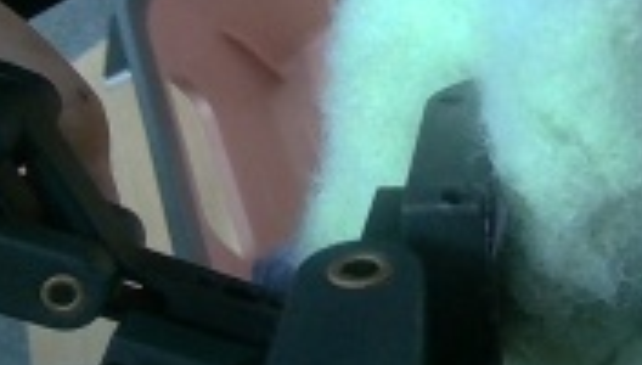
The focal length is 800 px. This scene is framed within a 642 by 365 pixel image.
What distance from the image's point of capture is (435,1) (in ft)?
0.28

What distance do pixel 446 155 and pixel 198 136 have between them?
0.887ft

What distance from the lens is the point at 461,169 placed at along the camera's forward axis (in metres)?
0.08

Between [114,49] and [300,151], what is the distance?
15.7 cm

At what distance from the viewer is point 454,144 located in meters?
0.08

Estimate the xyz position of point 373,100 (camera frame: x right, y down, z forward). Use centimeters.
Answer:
(0.6, -1.0, 9.3)

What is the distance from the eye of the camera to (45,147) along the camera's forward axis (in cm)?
10.8

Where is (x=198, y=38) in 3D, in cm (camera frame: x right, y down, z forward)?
(-4.7, -5.9, 33.5)

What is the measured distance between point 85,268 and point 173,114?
0.18 m

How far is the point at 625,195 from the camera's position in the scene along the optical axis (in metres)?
0.07

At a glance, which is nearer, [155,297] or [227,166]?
[155,297]

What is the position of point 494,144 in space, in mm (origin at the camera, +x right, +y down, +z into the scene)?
(18, -4, 79)

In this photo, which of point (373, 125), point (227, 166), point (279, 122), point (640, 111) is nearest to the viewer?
point (640, 111)

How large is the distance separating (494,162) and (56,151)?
58 mm

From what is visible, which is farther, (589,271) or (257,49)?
(257,49)

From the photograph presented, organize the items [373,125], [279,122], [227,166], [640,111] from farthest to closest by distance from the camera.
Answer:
[279,122], [227,166], [373,125], [640,111]

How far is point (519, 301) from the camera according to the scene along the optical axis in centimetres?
8.0

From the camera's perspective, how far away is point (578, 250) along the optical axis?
0.07m

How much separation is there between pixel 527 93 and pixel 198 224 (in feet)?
0.60

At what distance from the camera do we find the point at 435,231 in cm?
7.2

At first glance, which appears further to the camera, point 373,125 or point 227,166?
point 227,166

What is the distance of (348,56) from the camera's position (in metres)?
0.09
